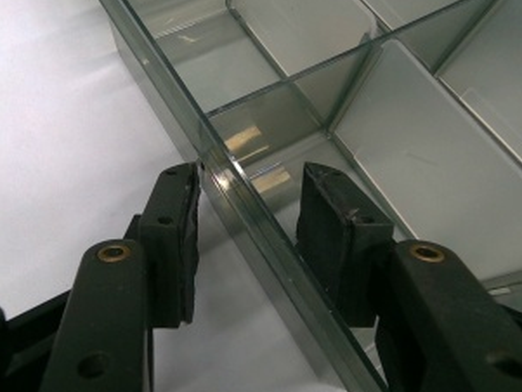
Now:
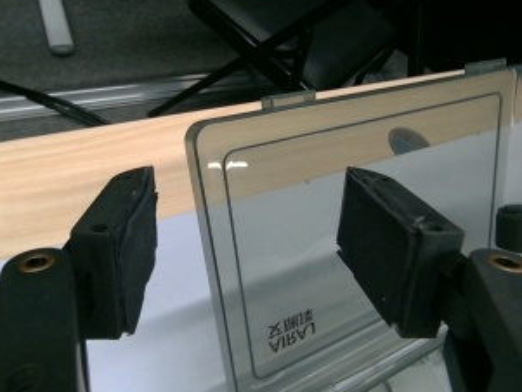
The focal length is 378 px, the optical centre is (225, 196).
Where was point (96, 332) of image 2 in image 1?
on the gripper
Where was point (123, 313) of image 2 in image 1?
on the gripper
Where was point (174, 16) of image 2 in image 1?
out of view
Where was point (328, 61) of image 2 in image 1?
out of view
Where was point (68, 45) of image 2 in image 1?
out of view
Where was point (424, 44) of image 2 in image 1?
out of view
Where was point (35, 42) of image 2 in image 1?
out of view
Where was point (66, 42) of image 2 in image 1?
out of view
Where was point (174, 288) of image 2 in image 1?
out of view
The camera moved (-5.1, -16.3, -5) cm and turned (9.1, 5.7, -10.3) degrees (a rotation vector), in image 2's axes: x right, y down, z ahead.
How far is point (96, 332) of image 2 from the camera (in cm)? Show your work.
Match in image 1: it moves with the camera, so can't triangulate
Depth: about 8.1 cm
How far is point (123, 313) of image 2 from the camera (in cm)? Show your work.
Match in image 1: it moves with the camera, so can't triangulate
Depth: about 8.0 cm
